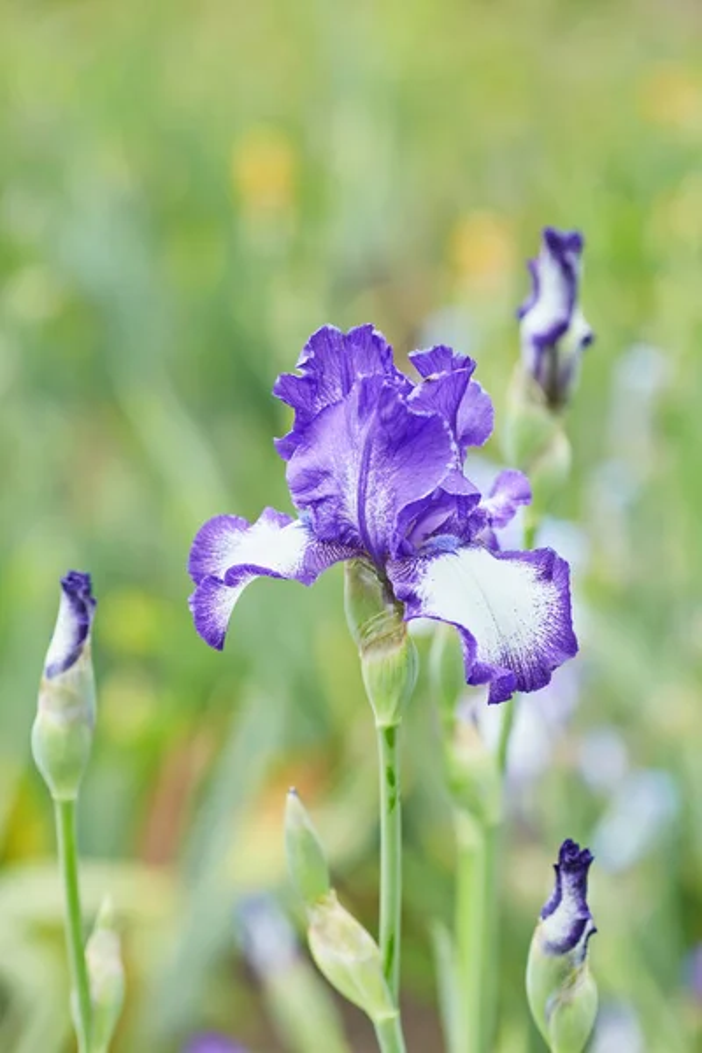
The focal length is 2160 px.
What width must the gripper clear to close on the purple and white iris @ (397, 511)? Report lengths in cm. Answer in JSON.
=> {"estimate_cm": 11.9}
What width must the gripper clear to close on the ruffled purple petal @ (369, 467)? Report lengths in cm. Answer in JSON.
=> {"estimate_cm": 4.8}
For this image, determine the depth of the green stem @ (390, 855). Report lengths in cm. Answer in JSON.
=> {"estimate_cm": 65.4}
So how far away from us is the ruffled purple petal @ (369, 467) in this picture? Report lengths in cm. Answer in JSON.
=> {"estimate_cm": 65.0}
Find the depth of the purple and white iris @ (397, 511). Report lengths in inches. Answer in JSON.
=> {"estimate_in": 25.4}
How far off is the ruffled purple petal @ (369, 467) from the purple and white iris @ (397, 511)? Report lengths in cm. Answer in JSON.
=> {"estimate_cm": 1.7}
